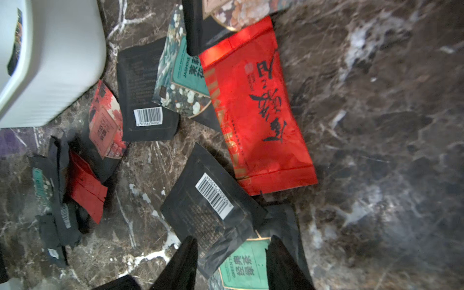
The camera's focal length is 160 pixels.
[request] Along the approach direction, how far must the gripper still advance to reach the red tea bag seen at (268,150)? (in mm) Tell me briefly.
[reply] Approx. 33mm.
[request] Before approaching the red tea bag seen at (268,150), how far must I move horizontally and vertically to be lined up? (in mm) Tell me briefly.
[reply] Shift it 25mm right and 39mm up.
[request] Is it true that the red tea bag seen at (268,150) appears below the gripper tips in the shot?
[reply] No.
